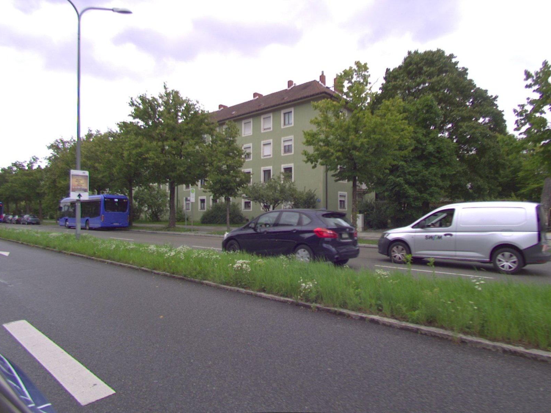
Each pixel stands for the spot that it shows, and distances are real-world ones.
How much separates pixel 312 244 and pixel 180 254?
3.12 meters

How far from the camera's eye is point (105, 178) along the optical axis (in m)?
35.0

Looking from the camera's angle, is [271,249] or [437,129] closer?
[271,249]

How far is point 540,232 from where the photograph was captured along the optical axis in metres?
7.83

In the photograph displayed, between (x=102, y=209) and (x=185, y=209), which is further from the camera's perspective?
(x=185, y=209)

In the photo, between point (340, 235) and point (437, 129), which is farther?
point (437, 129)

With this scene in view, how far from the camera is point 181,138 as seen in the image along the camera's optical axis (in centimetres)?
2801

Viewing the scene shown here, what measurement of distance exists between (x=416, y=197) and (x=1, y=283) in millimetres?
20042

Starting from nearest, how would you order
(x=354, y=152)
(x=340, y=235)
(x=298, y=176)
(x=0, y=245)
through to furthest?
(x=340, y=235) → (x=354, y=152) → (x=0, y=245) → (x=298, y=176)

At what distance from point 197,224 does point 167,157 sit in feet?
41.7

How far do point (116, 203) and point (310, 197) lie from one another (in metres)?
18.0

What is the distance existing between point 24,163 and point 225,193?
59794 millimetres

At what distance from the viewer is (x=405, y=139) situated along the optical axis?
16.8 metres

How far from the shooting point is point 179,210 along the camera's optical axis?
46.4 m

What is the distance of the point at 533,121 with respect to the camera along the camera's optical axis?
11.5 metres

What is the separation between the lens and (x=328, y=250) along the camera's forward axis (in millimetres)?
7950

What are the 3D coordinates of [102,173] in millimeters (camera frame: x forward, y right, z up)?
(34924, -17182, 3149)

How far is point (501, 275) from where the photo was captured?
8.10 meters

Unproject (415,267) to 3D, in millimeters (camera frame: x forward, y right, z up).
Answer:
(9345, 3876, -1649)

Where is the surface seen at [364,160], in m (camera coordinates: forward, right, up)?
(15.86, 4.17, 2.08)

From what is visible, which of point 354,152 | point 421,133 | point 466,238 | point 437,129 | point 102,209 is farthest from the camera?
point 102,209

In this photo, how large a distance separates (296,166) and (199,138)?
11.1 meters

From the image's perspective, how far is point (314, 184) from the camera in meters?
33.9
